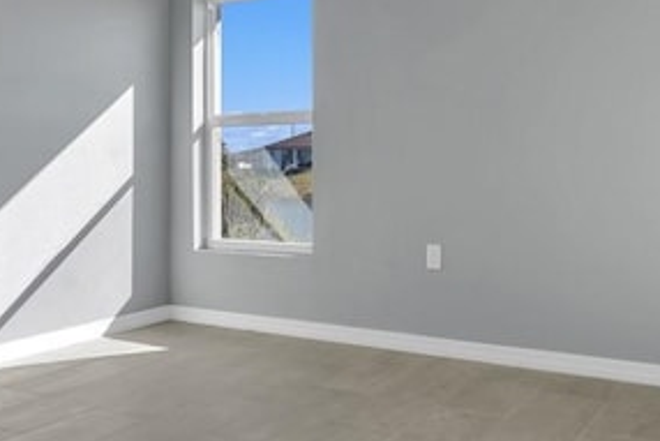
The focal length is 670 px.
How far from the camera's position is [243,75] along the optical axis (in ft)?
14.4

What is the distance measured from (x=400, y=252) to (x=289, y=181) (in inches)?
36.1

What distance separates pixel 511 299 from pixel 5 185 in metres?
2.61

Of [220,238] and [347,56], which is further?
[220,238]

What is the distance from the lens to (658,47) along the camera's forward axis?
2682mm

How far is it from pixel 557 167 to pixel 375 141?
1040mm

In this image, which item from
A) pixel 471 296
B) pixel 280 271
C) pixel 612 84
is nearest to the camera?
pixel 612 84

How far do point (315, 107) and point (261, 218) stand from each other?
2.77ft

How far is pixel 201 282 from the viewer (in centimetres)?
446

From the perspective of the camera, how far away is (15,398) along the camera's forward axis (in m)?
3.24

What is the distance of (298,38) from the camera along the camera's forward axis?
4.05m

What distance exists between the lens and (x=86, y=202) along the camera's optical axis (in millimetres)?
4155

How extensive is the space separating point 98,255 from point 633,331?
117 inches

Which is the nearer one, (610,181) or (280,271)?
(610,181)

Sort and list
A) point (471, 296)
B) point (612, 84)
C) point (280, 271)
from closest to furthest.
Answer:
point (612, 84) → point (471, 296) → point (280, 271)

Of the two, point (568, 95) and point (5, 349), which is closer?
point (568, 95)

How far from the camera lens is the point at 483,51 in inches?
126

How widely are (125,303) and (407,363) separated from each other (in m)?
1.89

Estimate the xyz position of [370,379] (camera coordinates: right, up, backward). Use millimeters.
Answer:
(209, -716, -3176)

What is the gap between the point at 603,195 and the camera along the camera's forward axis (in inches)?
114

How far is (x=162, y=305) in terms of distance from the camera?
4.61 m

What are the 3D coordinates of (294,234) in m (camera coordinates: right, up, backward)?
(-0.18, -0.07, -4.15)

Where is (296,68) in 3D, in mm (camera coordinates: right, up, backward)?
(-175, 917, -4062)
